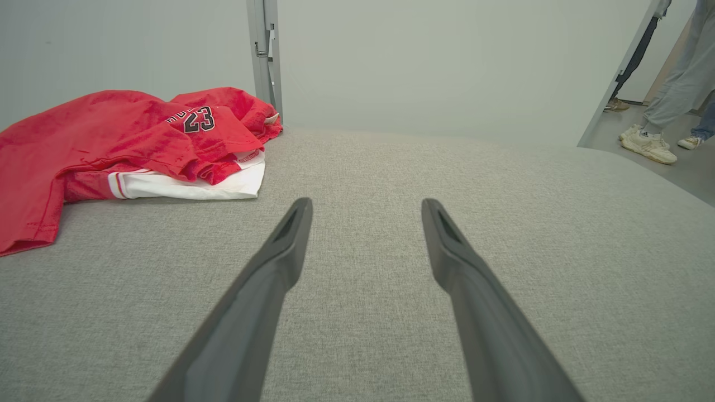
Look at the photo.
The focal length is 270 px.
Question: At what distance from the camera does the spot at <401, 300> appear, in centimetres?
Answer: 20.4 cm.

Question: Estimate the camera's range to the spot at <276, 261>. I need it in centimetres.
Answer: 7.6 cm.

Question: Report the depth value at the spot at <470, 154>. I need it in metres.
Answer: 0.424 m.

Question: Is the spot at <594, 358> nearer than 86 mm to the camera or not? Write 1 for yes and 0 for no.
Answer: 0

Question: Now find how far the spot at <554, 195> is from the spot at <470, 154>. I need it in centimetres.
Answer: 12.9 cm.

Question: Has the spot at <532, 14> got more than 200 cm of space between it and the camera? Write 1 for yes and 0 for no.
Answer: 0

